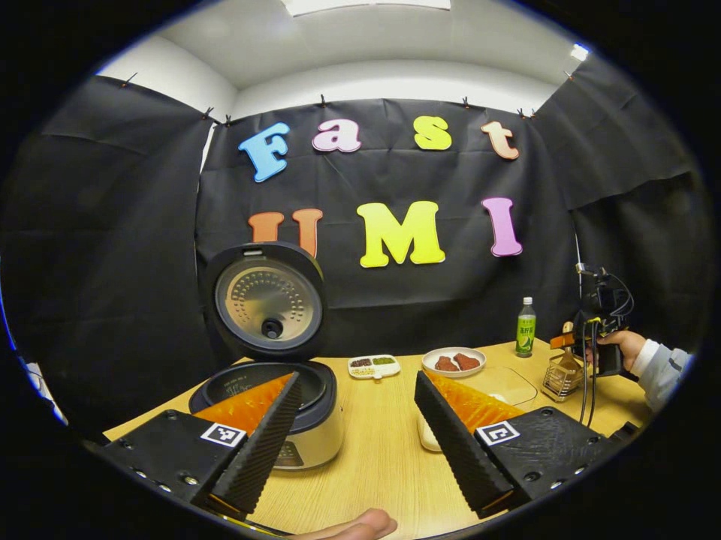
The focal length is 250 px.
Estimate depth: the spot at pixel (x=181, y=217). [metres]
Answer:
0.868m
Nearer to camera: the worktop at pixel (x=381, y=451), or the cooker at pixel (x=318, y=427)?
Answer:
the cooker
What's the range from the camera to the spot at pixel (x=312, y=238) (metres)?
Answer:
1.032m
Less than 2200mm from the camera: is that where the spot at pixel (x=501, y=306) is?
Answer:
yes
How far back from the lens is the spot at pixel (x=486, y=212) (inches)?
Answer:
39.4in
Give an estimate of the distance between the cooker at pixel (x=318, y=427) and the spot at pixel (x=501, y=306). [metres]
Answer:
1.001m
